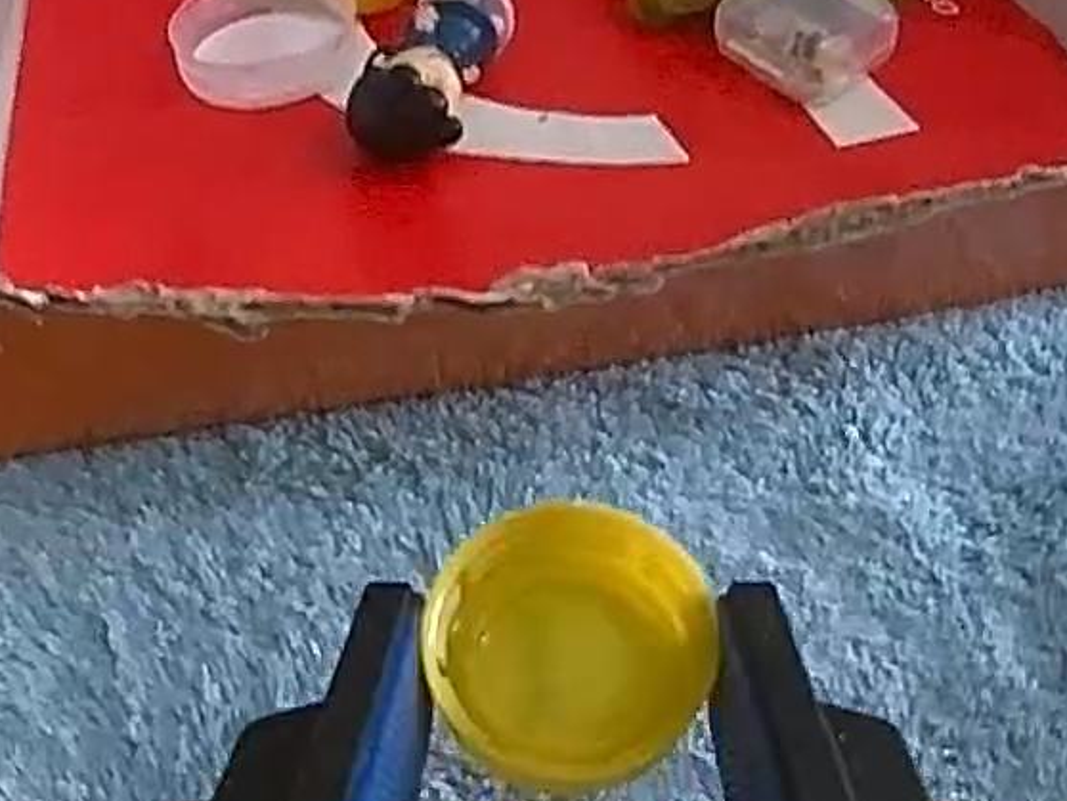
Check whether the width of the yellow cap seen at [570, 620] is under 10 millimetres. nope
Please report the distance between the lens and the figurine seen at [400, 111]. 208 millimetres
